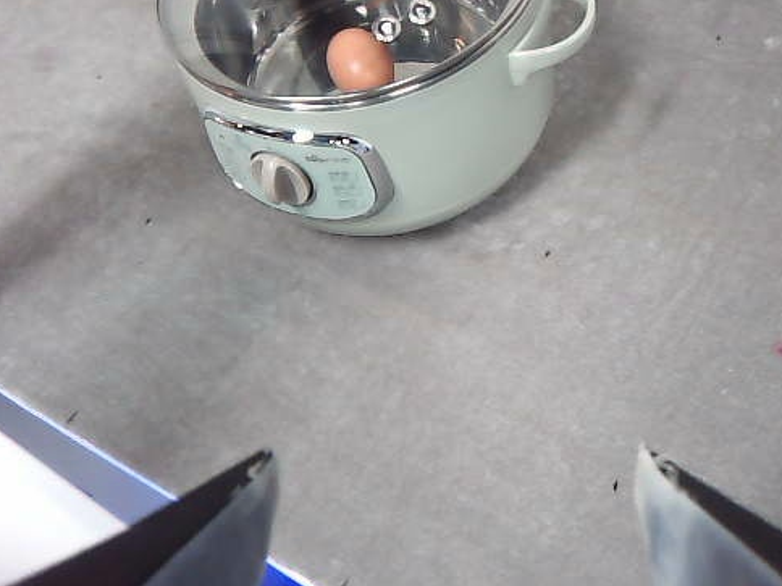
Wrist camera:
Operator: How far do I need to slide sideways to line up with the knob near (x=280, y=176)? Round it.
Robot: It's 11 cm to the left.
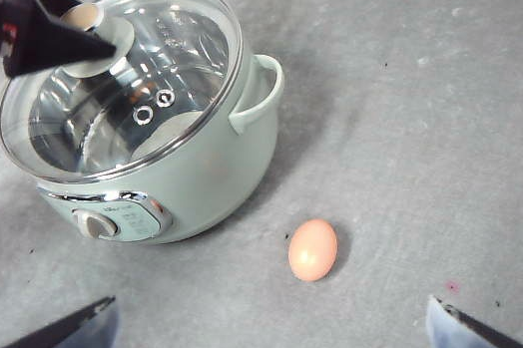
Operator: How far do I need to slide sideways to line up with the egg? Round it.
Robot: It's 3 cm to the right.
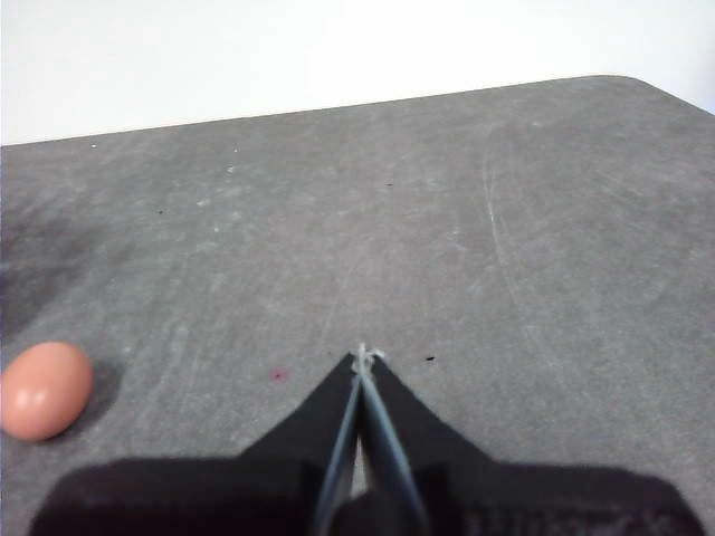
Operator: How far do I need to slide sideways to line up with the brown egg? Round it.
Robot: It's 16 cm to the left.
